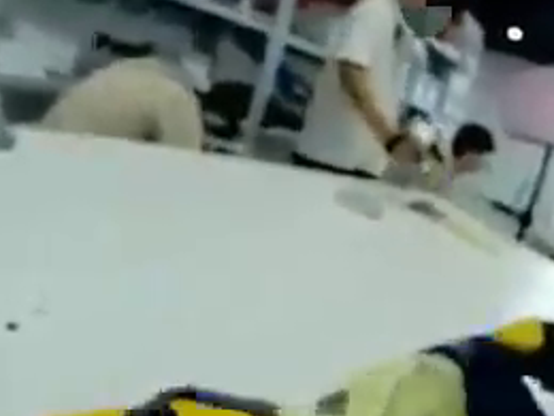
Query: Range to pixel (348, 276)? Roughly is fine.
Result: 0.64 metres.
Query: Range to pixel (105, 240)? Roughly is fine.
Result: 0.46 metres.
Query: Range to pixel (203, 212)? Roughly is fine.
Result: 0.66 metres.
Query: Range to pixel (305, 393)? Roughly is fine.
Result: 0.34 metres.
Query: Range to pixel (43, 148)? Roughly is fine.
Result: 0.68 metres.
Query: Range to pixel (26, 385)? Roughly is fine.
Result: 0.23 metres.
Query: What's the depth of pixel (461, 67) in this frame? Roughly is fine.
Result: 4.82 metres.
